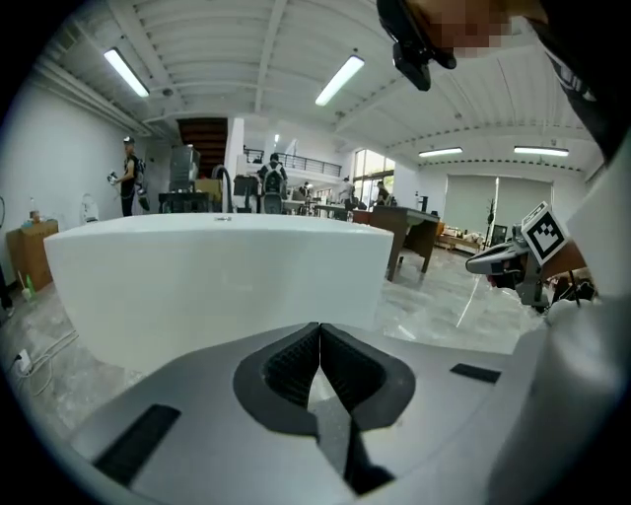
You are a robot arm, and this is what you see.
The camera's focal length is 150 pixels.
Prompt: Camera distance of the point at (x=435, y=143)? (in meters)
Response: 2.63 m.

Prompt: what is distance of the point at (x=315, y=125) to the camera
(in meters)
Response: 2.85 m.

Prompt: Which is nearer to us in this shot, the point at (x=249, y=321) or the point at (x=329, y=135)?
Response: The point at (x=249, y=321).

